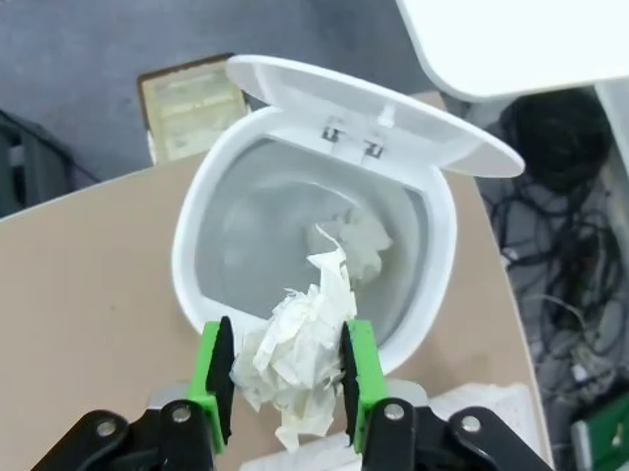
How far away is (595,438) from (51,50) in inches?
76.70

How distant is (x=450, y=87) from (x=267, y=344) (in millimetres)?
334

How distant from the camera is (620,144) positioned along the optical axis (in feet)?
4.303

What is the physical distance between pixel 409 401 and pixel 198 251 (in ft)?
0.501

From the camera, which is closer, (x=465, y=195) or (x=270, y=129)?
(x=270, y=129)

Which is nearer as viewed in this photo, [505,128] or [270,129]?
[270,129]

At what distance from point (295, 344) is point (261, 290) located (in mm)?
212

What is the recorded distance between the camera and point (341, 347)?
0.452 feet

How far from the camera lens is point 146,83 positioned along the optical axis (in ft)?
3.475

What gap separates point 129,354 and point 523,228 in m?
1.227

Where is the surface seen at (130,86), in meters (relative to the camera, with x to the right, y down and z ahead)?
(-0.522, -0.423, 1.249)

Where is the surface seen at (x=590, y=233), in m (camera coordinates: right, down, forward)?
(0.861, 0.000, 1.327)

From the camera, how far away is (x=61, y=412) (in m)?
0.324

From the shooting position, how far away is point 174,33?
1.281m

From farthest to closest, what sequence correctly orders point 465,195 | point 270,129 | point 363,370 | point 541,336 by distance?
1. point 541,336
2. point 465,195
3. point 270,129
4. point 363,370

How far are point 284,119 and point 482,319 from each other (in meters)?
0.236

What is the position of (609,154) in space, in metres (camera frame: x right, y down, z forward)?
(0.968, -0.255, 1.344)

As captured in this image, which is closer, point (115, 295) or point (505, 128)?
point (115, 295)

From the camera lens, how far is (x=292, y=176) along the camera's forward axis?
1.035 ft

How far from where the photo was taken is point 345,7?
53.04 inches

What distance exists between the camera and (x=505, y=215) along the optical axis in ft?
4.272

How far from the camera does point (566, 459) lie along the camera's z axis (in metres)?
1.217

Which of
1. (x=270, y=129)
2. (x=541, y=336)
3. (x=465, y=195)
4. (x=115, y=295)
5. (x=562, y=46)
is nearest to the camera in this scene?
(x=270, y=129)
